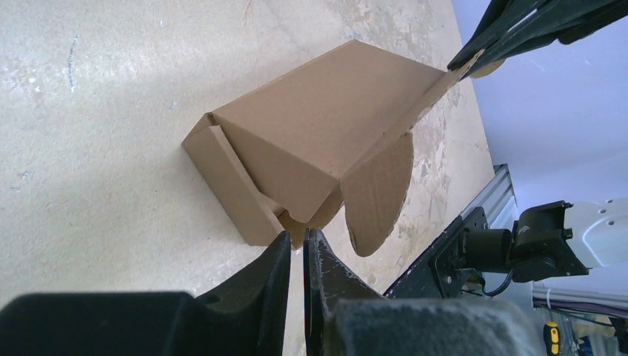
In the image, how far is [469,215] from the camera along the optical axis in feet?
1.71

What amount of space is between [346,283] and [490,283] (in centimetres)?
45.5

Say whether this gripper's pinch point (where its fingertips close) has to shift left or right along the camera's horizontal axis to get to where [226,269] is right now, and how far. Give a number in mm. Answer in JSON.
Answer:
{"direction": "left", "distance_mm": 60}

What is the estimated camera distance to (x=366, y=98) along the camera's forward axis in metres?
0.21

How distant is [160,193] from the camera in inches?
8.18

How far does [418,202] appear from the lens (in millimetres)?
428

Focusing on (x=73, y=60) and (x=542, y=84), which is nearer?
(x=73, y=60)

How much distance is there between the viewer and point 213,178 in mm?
216

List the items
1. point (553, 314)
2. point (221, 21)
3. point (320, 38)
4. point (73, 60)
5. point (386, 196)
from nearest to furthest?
point (386, 196)
point (73, 60)
point (221, 21)
point (320, 38)
point (553, 314)

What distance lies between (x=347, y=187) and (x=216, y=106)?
15.6 centimetres

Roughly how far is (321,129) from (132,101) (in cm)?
12.5

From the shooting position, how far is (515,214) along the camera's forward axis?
0.68 m

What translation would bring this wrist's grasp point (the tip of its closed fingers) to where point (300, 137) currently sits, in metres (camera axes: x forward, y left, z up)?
(0.027, 0.002, 0.048)

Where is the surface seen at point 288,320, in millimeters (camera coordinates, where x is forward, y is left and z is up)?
(264, 25, -116)

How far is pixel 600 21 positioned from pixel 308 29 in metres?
0.23

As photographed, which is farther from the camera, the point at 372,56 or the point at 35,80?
the point at 372,56

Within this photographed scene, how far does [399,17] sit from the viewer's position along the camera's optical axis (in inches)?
17.93

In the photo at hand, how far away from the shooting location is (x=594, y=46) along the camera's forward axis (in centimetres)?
52.9

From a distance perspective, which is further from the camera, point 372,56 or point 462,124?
point 462,124

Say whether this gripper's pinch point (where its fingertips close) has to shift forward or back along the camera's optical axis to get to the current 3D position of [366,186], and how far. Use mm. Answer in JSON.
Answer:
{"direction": "back", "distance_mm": 19}

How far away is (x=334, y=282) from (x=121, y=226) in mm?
160

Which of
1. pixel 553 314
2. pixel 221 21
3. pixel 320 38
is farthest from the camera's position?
pixel 553 314

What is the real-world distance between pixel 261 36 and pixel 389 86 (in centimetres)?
13.2

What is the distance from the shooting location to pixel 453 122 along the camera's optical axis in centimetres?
53.8

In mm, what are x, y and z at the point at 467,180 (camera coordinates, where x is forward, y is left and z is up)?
(549, -258, 0)

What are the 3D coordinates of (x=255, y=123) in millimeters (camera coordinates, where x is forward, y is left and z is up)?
(182, 36, 33)

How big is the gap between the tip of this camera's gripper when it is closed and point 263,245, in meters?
0.09
